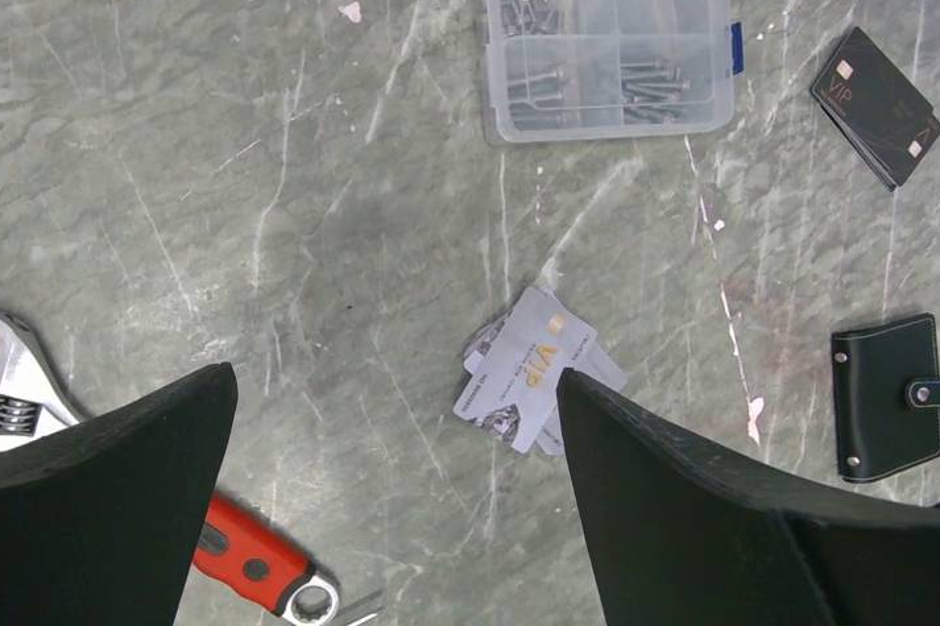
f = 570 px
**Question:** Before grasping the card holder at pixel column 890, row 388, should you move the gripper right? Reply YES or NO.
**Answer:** YES

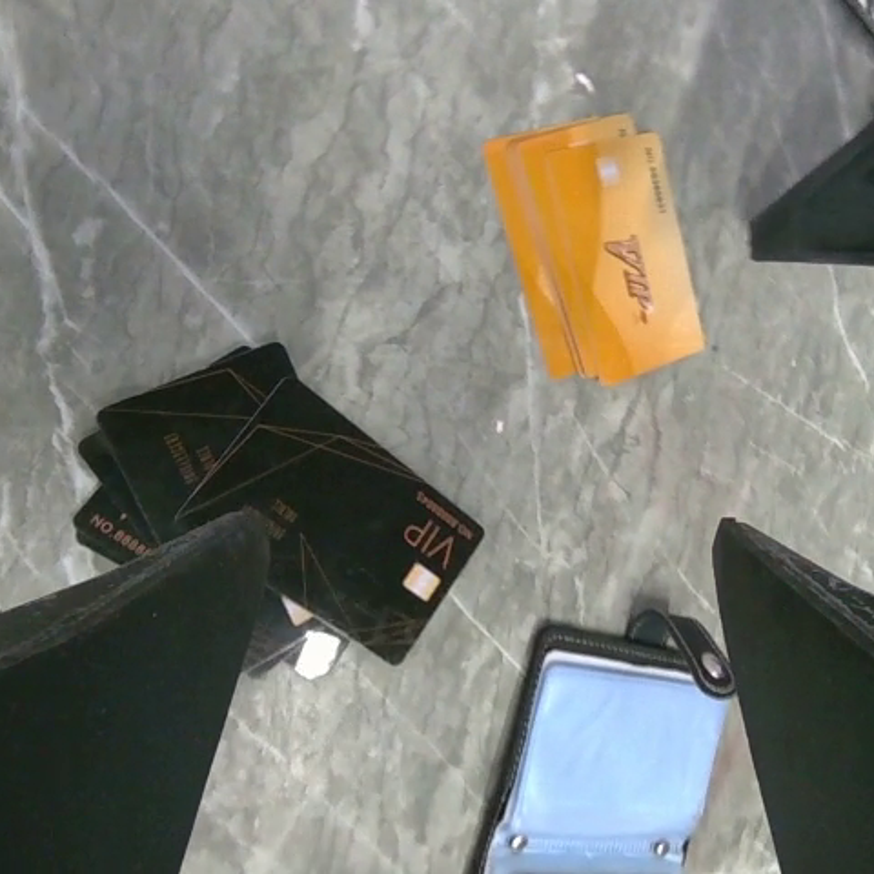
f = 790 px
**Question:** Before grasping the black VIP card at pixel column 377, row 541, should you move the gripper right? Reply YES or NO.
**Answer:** NO

